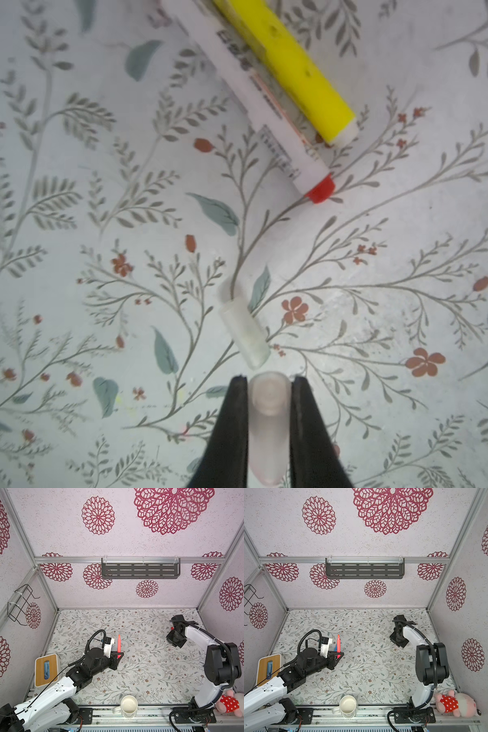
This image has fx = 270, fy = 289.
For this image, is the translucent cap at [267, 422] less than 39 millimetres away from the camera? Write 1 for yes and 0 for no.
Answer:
0
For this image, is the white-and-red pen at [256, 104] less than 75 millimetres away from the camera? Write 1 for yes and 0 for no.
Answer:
0
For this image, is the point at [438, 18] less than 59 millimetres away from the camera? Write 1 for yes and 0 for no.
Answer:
0
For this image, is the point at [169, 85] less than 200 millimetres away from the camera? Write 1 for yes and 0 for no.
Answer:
1
